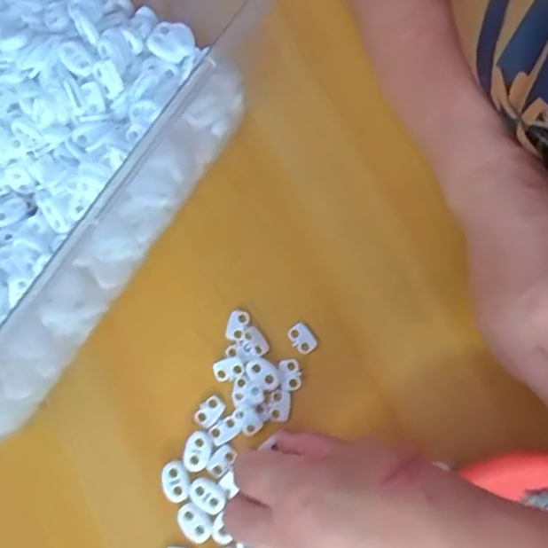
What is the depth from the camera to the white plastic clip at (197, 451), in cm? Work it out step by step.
Edge pixels: (203, 431), (191, 472)
Actual size parallel to the image plane ≈ 2.5 cm
Size in the image = √((203 - 191)² + (472 - 431)²) = 43 px
Focal length ≈ 550 px
Depth = focal length · actual size / size in the image = 550 · 2.5 / 43 = 32.0 cm
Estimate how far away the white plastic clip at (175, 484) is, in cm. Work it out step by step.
Edge pixels: (176, 460), (176, 503)
Actual size parallel to the image plane ≈ 2.5 cm
Size in the image = 503 - 460 = 43 px
Depth = focal length · actual size / size in the image = 550 · 2.5 / 43 = 32.0 cm
